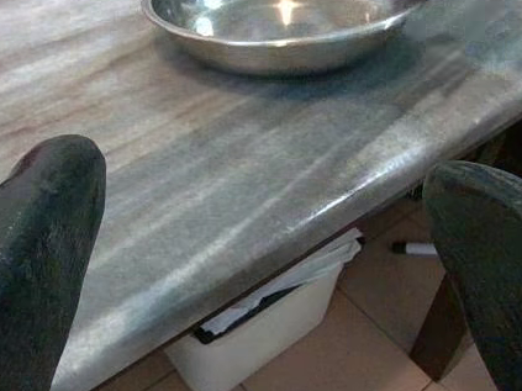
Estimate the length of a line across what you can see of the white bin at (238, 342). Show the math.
Real span: about 29.0 cm
Opposite edges: (183, 378), (336, 281)
Span in the image = sqrt((336 - 183)^2 + (378 - 281)^2) = 181 px
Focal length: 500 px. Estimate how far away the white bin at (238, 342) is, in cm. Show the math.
Depth = focal length * real span / span in the image = 500 * 29.0 / 181 = 80.1 cm
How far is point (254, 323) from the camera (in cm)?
72.3
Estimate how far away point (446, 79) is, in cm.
25.9
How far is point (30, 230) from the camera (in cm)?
6.7
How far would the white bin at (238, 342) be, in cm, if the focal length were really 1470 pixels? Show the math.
Depth = focal length * real span / span in the image = 1470 * 29.0 / 181 = 235.5 cm
